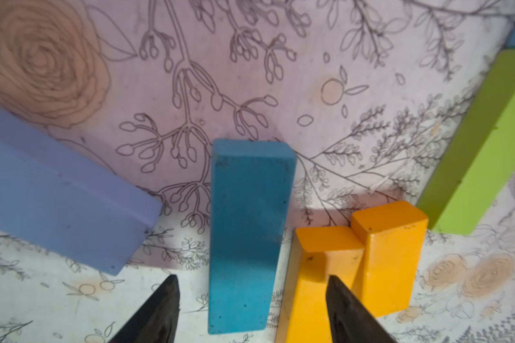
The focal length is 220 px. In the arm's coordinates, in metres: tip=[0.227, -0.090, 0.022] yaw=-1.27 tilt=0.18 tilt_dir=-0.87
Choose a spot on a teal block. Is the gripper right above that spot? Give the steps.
Teal block: pixel (247, 222)
Where the gripper would land: (254, 283)
Gap right in the picture ≈ -0.003 m
Gap up in the picture ≈ 0.032 m
Picture right, in the arm's axes = (cos(yaw), sin(yaw)) = (cos(-1.27), sin(-1.27)) = (0.296, -0.955)
Picture up, in the arm's axes = (-sin(yaw), cos(yaw)) = (0.955, 0.296)
Move = gap right × picture right + gap up × picture up = -0.003 × (0.296, -0.955) + 0.032 × (0.955, 0.296) = (0.030, 0.012) m
Target = tip + move = (0.227, -0.090) + (0.030, 0.012) = (0.257, -0.078) m
Length of the move = √(0.030² + 0.012²) = 0.032 m
Lined up (within 0.02 m)? 0.032 ≥ 0.02, so no
